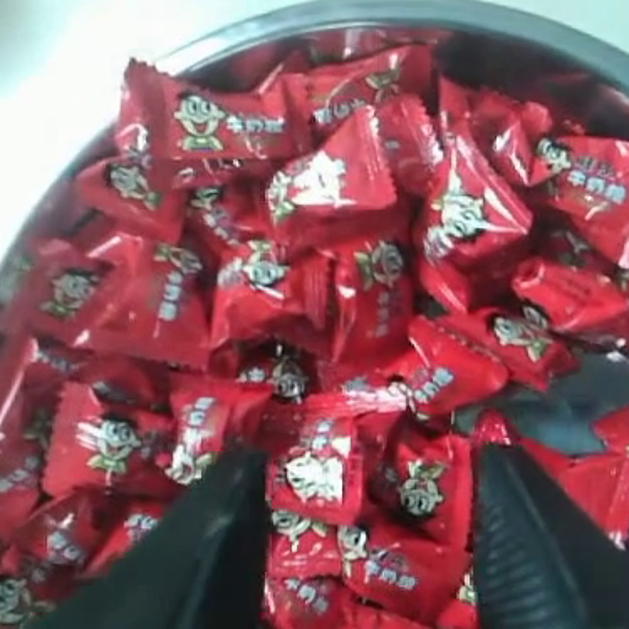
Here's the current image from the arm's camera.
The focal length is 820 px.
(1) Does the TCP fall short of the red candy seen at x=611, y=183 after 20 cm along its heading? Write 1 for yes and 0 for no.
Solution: 0
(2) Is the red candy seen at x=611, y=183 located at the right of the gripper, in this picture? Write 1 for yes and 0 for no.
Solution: 1
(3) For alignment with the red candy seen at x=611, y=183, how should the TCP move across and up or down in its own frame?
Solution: right: 5.9 cm / up: 2.3 cm
